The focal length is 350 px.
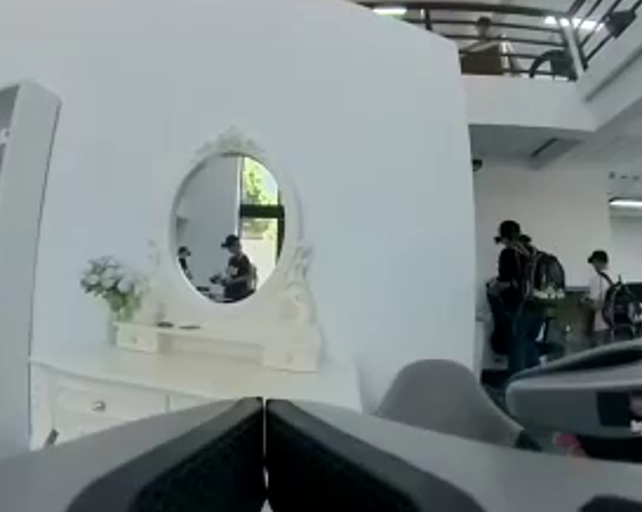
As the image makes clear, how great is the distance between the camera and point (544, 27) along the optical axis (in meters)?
3.023

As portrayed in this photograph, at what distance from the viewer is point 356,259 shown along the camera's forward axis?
1265 mm

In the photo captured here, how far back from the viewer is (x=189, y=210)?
1.307m

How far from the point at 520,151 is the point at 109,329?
13.919 ft

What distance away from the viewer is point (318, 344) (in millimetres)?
1123

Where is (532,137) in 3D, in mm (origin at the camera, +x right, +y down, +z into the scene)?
(2101, -1121, 3202)

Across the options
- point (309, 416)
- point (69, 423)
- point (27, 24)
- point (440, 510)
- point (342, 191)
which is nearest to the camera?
point (440, 510)

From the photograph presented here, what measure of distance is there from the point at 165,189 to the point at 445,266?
1.102m

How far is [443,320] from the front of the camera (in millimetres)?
1260

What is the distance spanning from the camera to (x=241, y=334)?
1210 mm

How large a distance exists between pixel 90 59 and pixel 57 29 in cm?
42.0

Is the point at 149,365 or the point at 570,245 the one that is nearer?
the point at 149,365

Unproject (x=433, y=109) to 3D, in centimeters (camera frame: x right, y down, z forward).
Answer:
(44.9, -56.1, 130.7)

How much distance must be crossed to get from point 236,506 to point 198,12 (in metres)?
1.838

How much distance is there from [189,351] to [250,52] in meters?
1.230

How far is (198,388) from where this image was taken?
0.853 meters

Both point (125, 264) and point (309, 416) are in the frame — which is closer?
point (309, 416)

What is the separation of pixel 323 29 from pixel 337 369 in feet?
4.394

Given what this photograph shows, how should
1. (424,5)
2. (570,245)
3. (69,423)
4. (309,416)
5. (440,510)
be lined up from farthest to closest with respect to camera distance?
(570,245)
(424,5)
(69,423)
(309,416)
(440,510)

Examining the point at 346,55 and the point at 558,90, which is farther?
the point at 558,90

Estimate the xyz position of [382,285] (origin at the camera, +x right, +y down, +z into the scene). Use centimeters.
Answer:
(21.6, 10.4, 126.0)

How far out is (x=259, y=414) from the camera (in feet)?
0.340

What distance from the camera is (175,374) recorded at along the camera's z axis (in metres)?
0.942
